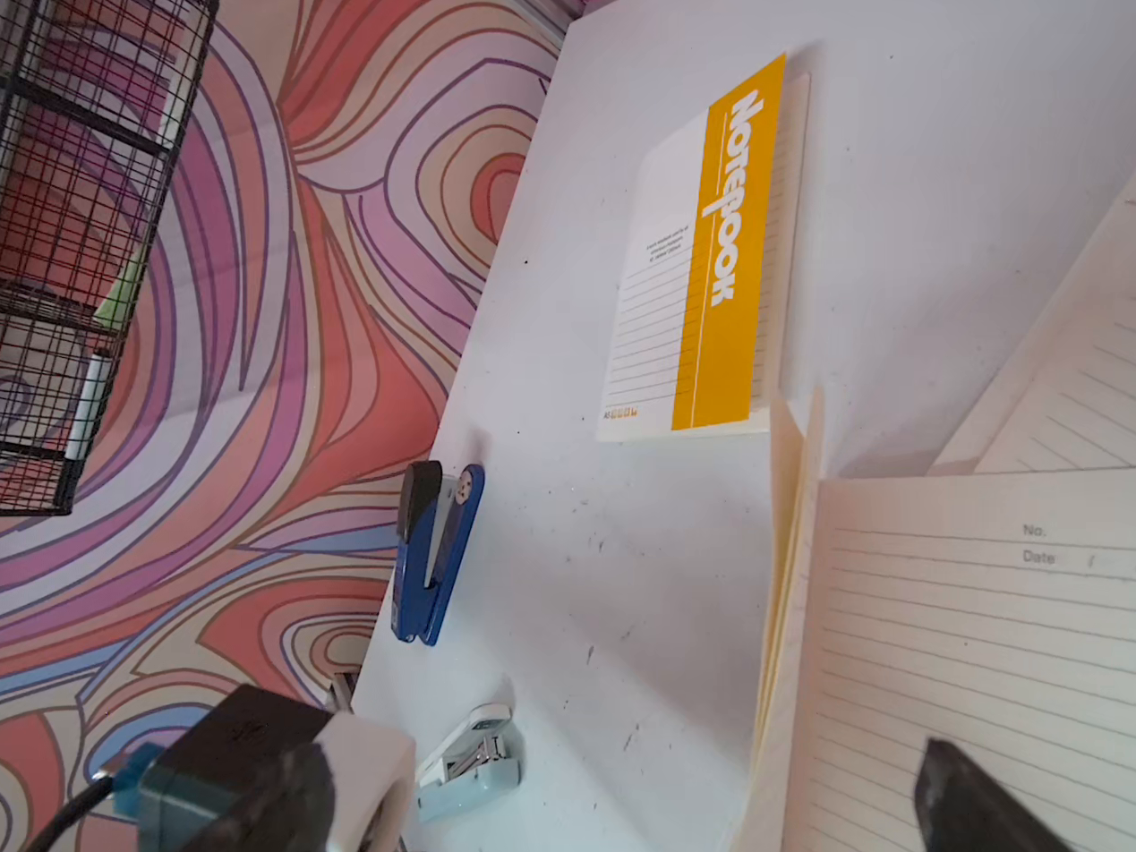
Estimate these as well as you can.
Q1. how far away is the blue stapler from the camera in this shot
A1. 51.6 centimetres

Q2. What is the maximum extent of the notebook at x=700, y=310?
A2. 20.4 centimetres

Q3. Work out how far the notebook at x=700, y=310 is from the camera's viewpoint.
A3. 36.0 centimetres

